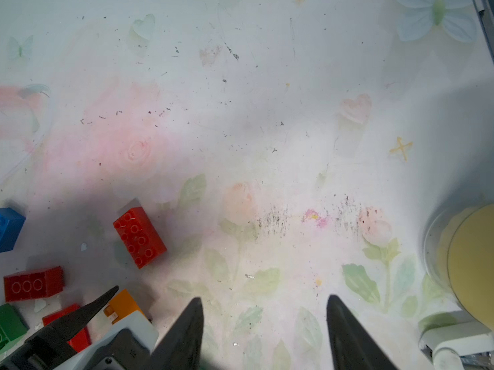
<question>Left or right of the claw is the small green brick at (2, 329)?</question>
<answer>left</answer>
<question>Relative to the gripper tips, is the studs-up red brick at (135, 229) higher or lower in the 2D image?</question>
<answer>higher</answer>
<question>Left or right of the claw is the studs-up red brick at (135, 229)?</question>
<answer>left</answer>
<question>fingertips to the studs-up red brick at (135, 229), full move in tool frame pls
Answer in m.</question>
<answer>left 0.154 m; down 0.088 m; forward 0.156 m</answer>
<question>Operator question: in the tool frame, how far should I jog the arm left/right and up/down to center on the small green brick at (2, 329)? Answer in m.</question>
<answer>left 0.336 m; down 0.206 m</answer>
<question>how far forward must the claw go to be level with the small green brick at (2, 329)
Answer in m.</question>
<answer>0.113 m</answer>
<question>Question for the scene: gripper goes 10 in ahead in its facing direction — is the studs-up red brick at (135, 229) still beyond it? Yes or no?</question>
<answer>no</answer>
